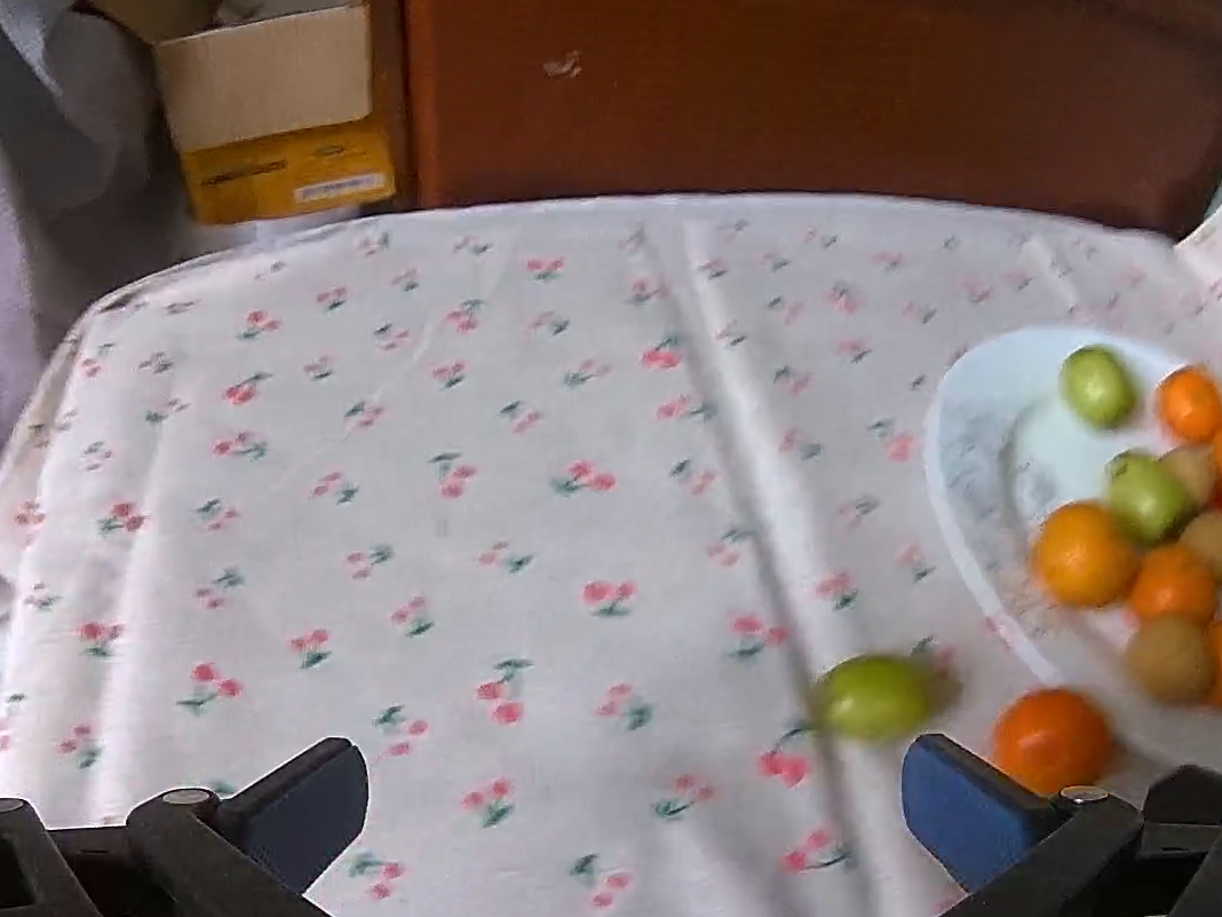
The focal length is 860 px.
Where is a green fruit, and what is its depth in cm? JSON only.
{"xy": [877, 697], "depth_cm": 21.2}
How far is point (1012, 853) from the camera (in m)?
0.096
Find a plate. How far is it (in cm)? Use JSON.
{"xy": [968, 435], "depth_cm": 28.4}
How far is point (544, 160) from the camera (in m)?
0.347
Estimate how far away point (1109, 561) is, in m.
0.235
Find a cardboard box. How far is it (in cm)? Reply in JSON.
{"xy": [270, 92], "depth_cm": 39.6}
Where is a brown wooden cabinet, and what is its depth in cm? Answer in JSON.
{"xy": [808, 80], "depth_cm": 33.0}
